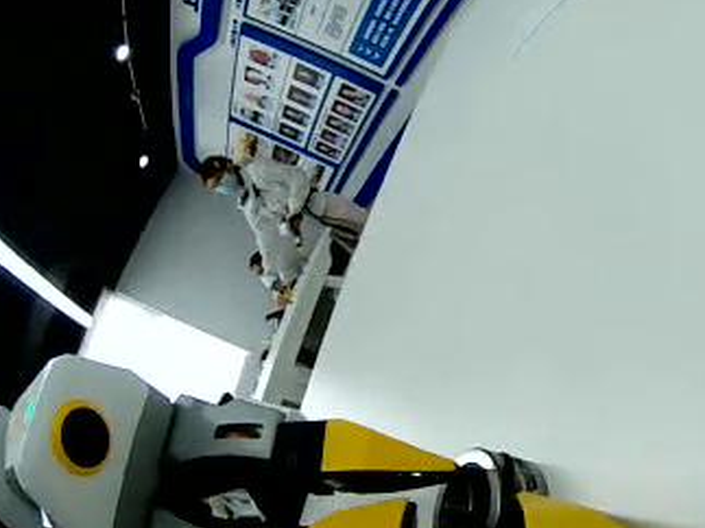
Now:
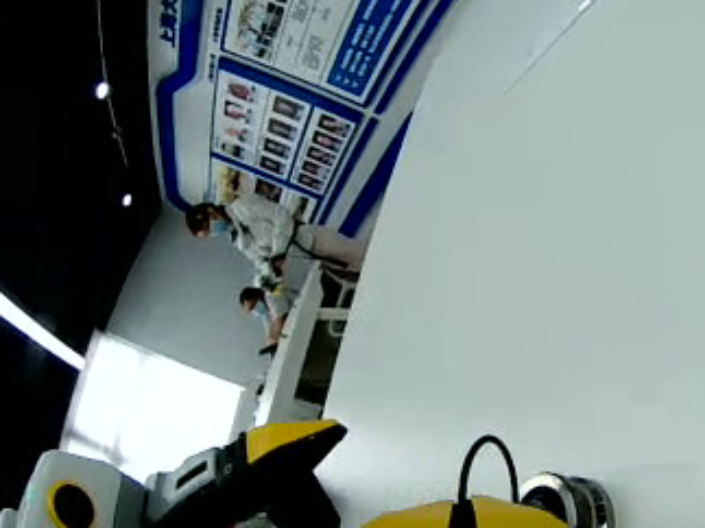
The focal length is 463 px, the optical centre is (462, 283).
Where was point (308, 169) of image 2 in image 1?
[327, 137]
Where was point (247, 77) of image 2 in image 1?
[269, 44]
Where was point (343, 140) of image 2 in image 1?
[362, 110]
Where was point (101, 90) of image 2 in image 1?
[121, 52]
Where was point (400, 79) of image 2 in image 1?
[422, 53]
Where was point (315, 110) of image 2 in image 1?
[335, 79]
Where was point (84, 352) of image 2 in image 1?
[91, 310]
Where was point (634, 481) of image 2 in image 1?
[577, 464]
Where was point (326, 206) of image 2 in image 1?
[342, 174]
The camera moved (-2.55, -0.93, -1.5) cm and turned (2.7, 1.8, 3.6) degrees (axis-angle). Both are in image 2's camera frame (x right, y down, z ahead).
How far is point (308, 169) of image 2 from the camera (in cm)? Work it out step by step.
Same point in image 1: (327, 137)
Lens distortion: too large to triangulate
Estimated depth ≈ 331.4 cm
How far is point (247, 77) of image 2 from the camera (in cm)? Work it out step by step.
Same point in image 1: (269, 44)
Lens distortion: too large to triangulate
Estimated depth ≈ 250.4 cm
